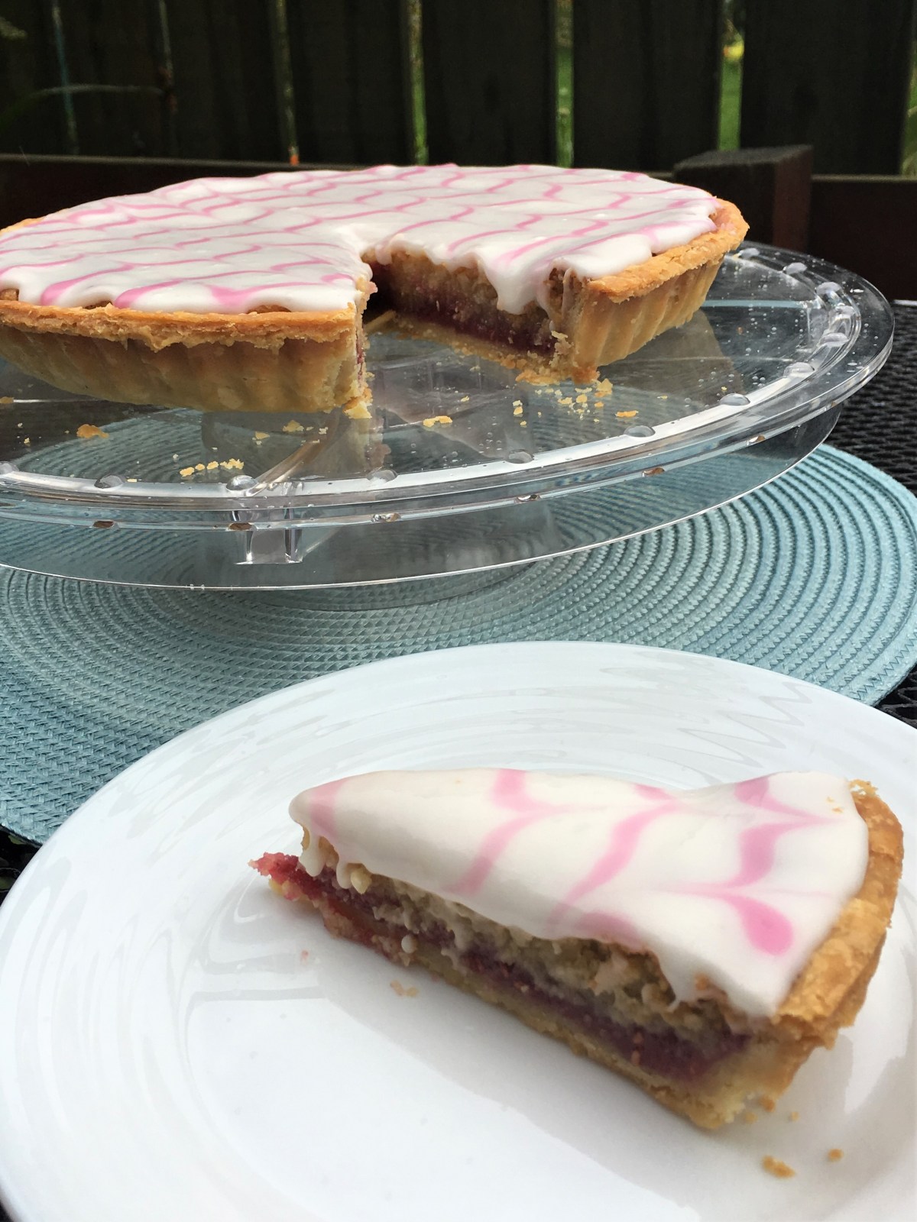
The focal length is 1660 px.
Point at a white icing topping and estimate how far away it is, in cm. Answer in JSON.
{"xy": [617, 861], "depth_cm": 29.4}
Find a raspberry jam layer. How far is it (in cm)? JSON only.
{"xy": [513, 977], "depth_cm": 30.6}
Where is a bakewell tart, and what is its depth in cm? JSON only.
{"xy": [619, 910], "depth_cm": 28.6}
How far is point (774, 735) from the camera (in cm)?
34.1
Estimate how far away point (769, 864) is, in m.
0.29
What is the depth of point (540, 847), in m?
0.30
